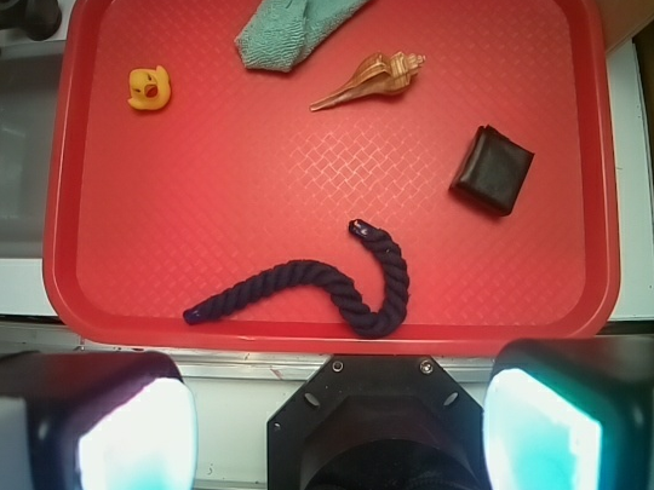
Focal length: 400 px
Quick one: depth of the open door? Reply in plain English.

I can't spot any open door.

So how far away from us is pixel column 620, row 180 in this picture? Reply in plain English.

Looking through the camera, pixel column 620, row 180 is about 0.292 m away.

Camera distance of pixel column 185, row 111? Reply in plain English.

The distance between the lens and pixel column 185, row 111 is 0.299 m.

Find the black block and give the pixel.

column 493, row 169

